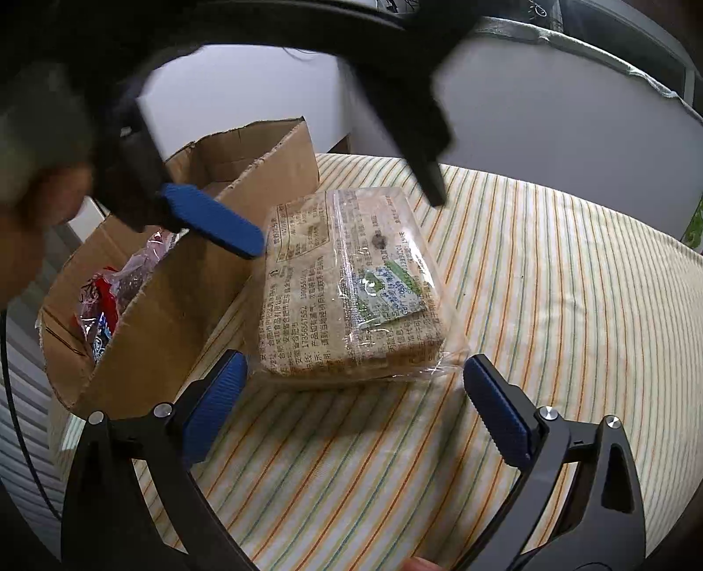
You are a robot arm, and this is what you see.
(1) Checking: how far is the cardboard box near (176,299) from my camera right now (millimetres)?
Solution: 112 millimetres or so.
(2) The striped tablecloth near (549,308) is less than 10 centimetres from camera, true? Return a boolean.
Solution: False
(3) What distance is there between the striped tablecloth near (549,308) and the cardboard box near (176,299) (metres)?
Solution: roughly 0.199 metres
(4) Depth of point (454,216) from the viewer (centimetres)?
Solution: Estimated at 18.0 centimetres.
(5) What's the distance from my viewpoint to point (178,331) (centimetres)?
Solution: Roughly 11.6 centimetres.
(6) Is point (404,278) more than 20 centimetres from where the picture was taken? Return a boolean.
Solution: False
